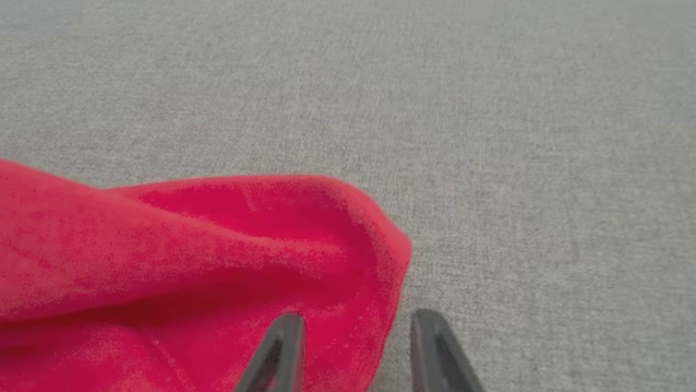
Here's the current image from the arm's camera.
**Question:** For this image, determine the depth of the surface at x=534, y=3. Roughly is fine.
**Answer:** Its depth is about 28 centimeters.

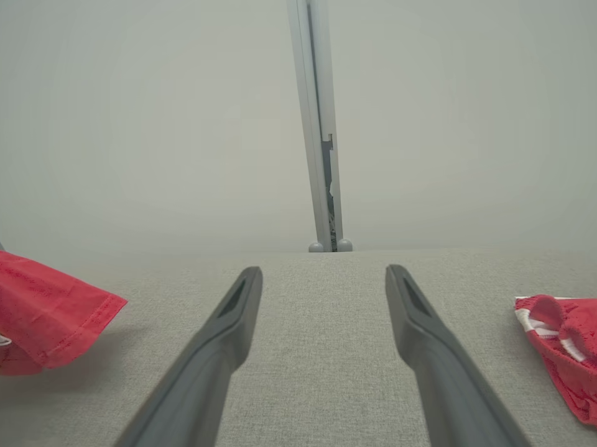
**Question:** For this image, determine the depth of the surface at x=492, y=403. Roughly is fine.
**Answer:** Its depth is about 5 centimeters.

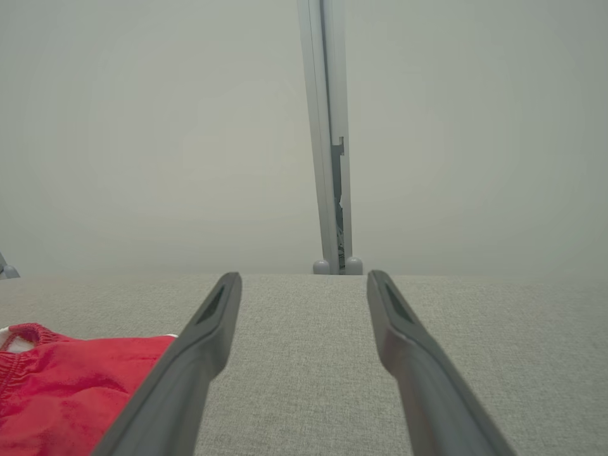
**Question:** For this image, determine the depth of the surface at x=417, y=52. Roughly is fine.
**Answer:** Its depth is about 54 centimeters.

